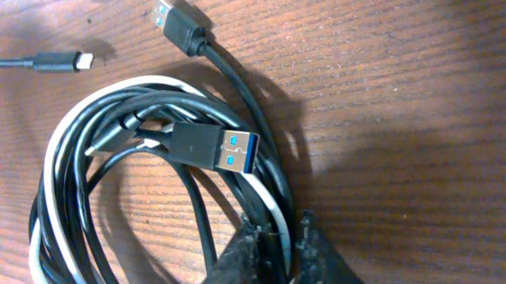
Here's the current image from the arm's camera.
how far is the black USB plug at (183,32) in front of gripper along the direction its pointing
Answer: 2.2 in
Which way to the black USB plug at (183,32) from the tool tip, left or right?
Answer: Left
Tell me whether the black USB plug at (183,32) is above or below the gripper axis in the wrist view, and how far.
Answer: Up 2.6 in
